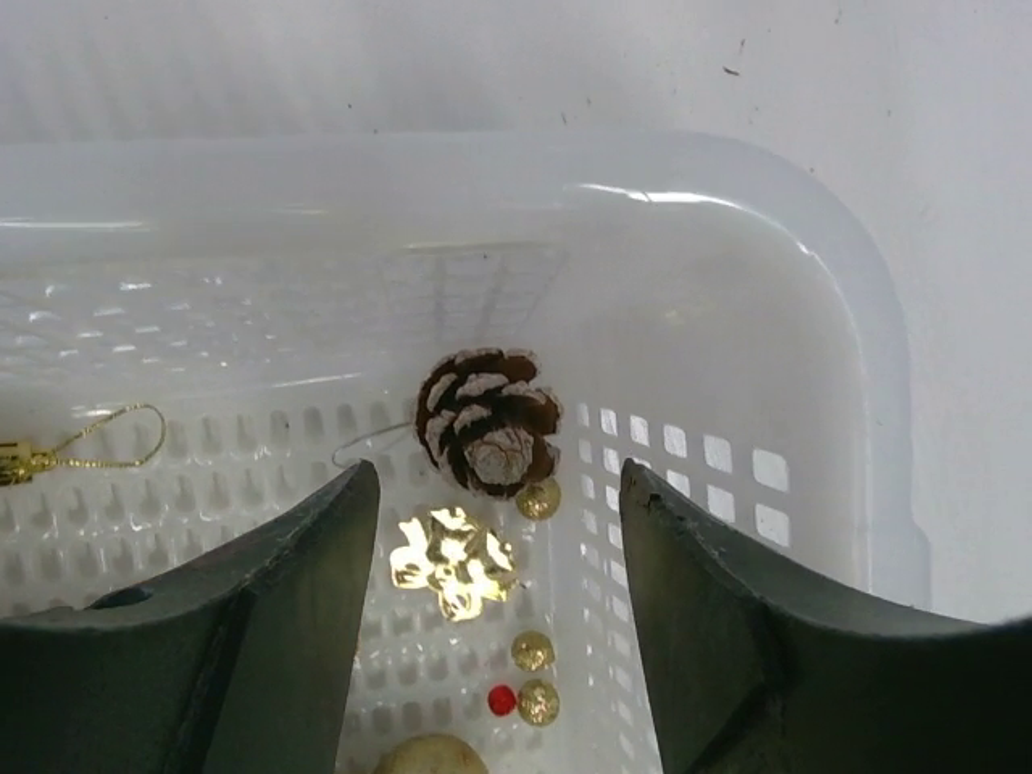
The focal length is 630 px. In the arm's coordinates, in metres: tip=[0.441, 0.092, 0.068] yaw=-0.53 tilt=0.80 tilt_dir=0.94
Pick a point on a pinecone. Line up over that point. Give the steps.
Pinecone: pixel (484, 420)
Spot straight below the gripper: (499, 475)
Offset right in the picture ≈ -0.003 m
Offset up in the picture ≈ 0.013 m
Picture right, in the arm's axes = (cos(yaw), sin(yaw)) = (cos(-0.53), sin(-0.53)) = (0.863, -0.506)
Picture up, in the arm's axes = (-sin(yaw), cos(yaw)) = (0.506, 0.863)
Move = offset right · picture right + offset up · picture up = -0.003 · (0.863, -0.506) + 0.013 · (0.506, 0.863) = (0.004, 0.013) m
Target = tip + move = (0.441, 0.092) + (0.004, 0.013) = (0.445, 0.105) m
Distance to move = √(0.004² + 0.013²) = 0.014 m
Lined up before moving (within 0.02 m)? 0.014 < 0.02, so yes
